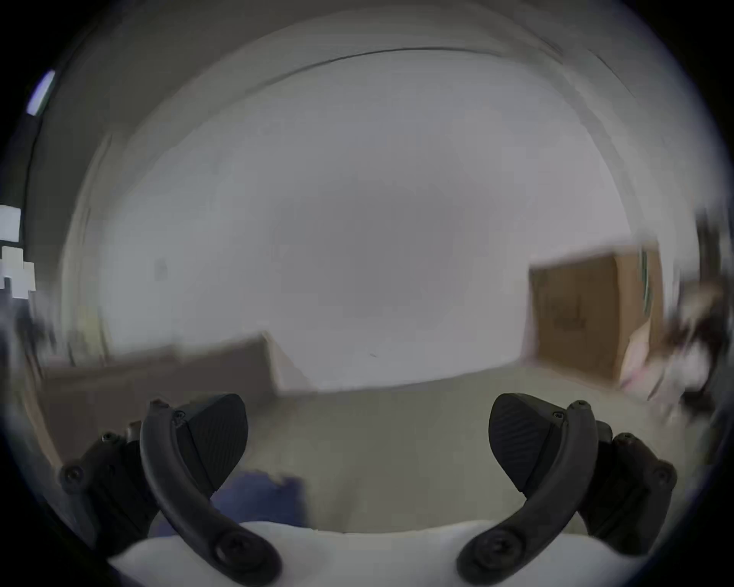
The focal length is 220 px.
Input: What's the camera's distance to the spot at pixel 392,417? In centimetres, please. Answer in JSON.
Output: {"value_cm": 75.4}
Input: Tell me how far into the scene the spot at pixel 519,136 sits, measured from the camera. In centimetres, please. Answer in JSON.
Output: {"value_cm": 101.5}
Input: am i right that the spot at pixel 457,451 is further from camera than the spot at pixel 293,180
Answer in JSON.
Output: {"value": false}
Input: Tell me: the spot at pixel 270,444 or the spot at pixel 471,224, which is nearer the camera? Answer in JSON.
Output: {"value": "spot at pixel 270,444"}
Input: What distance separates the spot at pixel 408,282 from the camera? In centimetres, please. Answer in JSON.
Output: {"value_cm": 109.8}
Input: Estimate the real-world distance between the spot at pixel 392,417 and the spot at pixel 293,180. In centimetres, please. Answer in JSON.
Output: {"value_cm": 138.6}
